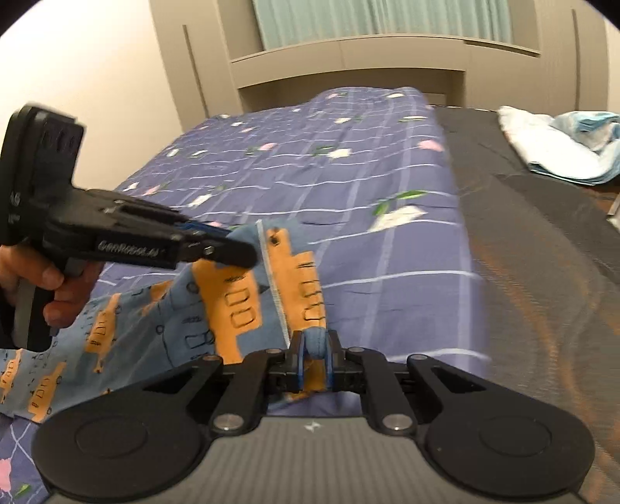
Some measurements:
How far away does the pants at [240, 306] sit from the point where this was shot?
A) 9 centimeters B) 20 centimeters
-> B) 20 centimeters
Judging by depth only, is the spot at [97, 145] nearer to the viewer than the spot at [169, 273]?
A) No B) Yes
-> A) No
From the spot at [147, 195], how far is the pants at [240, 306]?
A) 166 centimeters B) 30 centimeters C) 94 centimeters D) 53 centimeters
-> D) 53 centimeters
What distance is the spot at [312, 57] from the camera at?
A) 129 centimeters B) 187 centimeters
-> A) 129 centimeters
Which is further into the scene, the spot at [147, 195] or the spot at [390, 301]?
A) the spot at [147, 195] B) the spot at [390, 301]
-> A) the spot at [147, 195]
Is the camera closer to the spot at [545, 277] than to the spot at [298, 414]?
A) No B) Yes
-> A) No
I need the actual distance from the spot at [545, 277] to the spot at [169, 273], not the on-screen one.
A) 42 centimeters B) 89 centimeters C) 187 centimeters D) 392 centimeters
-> A) 42 centimeters
